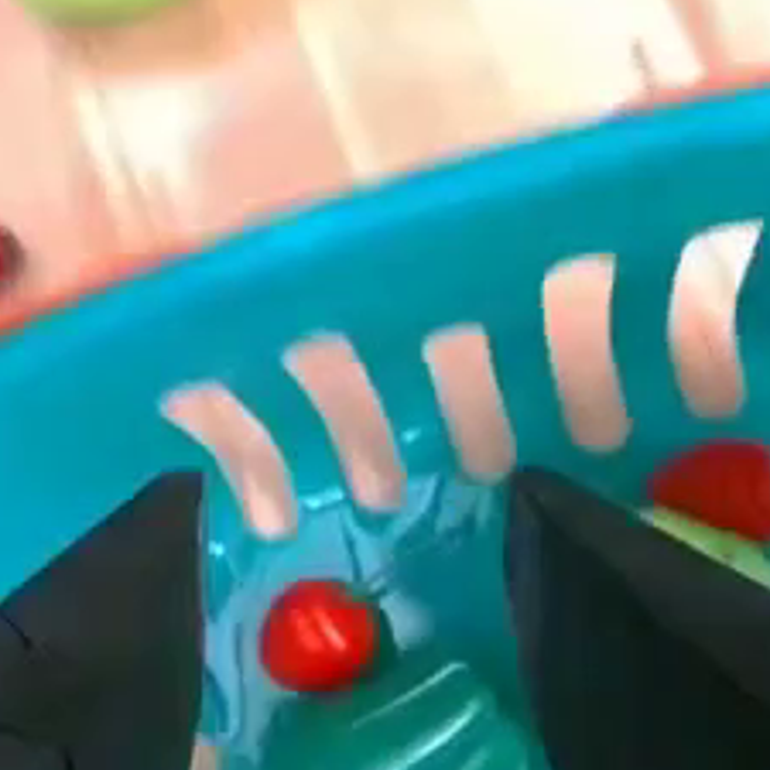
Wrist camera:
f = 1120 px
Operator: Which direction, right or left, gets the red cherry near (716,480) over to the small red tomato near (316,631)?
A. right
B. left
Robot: B
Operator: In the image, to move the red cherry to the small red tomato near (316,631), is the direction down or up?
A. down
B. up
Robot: A
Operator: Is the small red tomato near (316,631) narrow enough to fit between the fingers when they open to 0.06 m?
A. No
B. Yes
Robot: B
